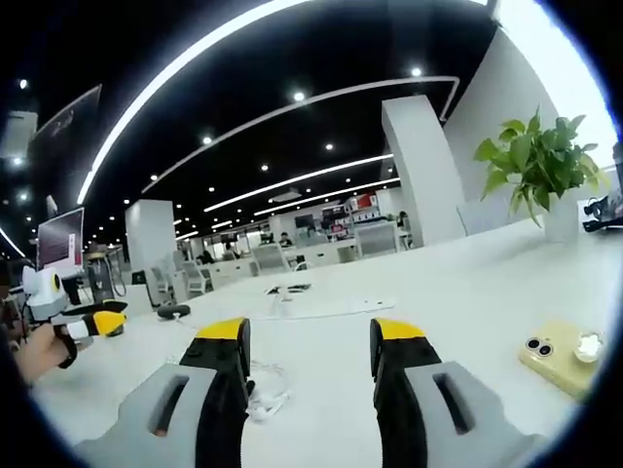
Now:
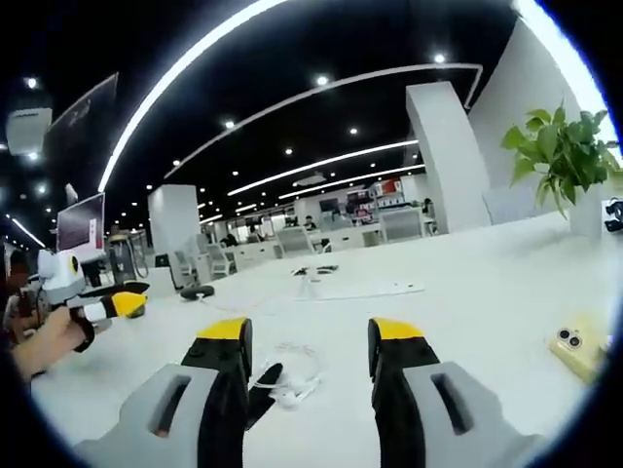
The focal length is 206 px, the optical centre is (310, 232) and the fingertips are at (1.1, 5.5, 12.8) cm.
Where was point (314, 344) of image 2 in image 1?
[285, 362]
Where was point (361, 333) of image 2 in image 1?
[331, 351]
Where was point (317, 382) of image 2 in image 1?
[286, 398]
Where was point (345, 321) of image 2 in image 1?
[316, 339]
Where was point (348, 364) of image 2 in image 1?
[317, 380]
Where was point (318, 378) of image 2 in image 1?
[287, 394]
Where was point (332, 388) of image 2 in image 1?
[302, 403]
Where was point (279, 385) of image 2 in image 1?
[252, 401]
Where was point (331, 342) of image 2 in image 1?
[301, 360]
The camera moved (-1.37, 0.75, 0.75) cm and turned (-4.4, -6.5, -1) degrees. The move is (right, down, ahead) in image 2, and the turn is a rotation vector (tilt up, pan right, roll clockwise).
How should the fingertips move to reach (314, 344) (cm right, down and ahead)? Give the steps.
In image 1: (285, 362)
Lens distortion: too large to triangulate
Depth ≈ 23.4 cm
Right of the camera ≈ 0.6 cm
Down from the camera ≈ 14.3 cm
From the fingertips = (right, down, depth) - fingertips = (0.6, 14.3, 23.4) - (1.1, 5.5, 12.8) = (-0.5, 8.8, 10.6) cm
Would the fingertips close on that exact spot? no
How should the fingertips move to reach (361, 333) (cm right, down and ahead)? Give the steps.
In image 1: (331, 351)
Lens distortion: too large to triangulate
Depth ≈ 24.0 cm
Right of the camera ≈ 6.7 cm
Down from the camera ≈ 13.3 cm
From the fingertips = (right, down, depth) - fingertips = (6.7, 13.3, 24.0) - (1.1, 5.5, 12.8) = (5.6, 7.8, 11.2) cm
Would the fingertips close on that exact spot? no
